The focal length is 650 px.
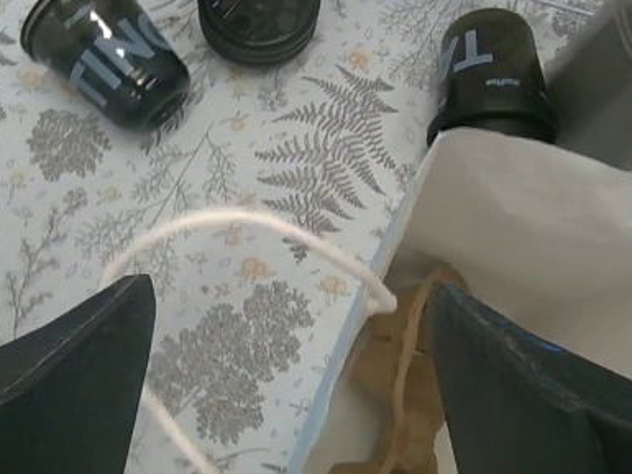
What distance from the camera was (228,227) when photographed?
0.474 m

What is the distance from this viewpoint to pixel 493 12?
44.9 cm

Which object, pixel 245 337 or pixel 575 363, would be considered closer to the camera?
pixel 575 363

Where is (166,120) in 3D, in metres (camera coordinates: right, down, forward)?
(-0.113, -0.088, 0.482)

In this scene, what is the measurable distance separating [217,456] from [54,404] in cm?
37.7

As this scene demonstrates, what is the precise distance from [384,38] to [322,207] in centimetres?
14.7

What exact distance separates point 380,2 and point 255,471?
0.368 metres

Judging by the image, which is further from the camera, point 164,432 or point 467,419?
point 164,432

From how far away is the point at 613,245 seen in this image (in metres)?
0.241

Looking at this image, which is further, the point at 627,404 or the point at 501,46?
the point at 501,46

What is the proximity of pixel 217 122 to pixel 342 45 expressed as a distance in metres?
0.116

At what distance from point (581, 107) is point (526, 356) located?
0.387 meters

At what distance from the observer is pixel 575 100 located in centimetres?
44.2

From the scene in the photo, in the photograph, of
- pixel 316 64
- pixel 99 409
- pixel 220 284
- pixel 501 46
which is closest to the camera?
pixel 99 409

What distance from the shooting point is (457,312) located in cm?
12.7

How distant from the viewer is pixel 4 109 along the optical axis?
48.2 cm

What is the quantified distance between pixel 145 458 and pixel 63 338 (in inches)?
14.75

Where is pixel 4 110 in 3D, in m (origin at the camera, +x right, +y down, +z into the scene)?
(-0.240, -0.097, 0.482)

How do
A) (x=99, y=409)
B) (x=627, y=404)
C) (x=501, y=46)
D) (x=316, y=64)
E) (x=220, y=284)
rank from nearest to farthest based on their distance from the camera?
1. (x=627, y=404)
2. (x=99, y=409)
3. (x=501, y=46)
4. (x=220, y=284)
5. (x=316, y=64)

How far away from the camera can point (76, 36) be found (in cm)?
41.5

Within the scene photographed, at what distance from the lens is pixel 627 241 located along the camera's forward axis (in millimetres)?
234

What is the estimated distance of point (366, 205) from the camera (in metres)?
0.482

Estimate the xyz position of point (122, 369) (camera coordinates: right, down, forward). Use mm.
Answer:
(-38, 26, 126)
